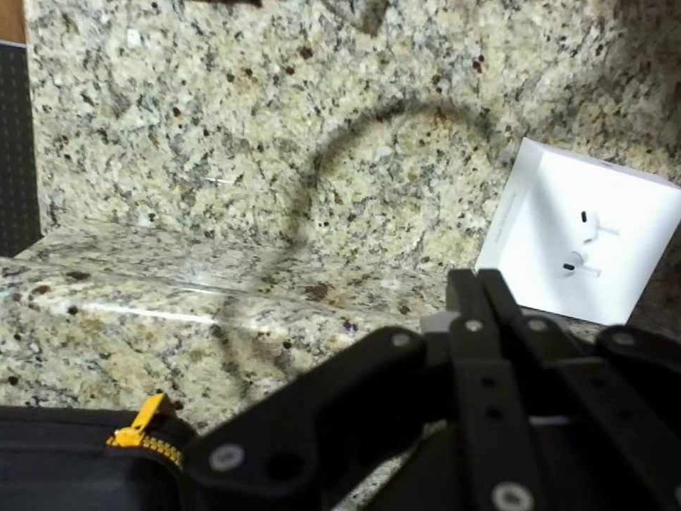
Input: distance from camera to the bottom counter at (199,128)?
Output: 347 mm
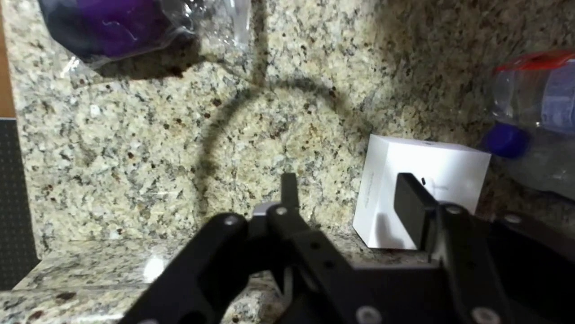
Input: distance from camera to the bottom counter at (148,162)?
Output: 303 mm
